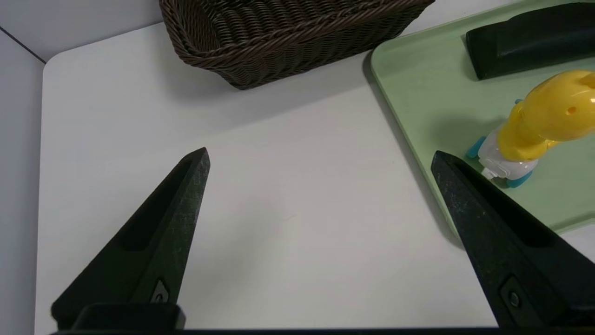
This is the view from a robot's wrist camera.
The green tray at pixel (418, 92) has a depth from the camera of 36 centimetres.
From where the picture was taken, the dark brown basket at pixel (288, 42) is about 29 centimetres away.
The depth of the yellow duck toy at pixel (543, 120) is 23 centimetres.
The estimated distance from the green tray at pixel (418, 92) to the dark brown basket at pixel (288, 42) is 17 centimetres.
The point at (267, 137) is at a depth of 35 centimetres.
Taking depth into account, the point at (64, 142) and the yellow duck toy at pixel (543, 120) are 51 centimetres apart.
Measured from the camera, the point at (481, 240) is 9 centimetres away.
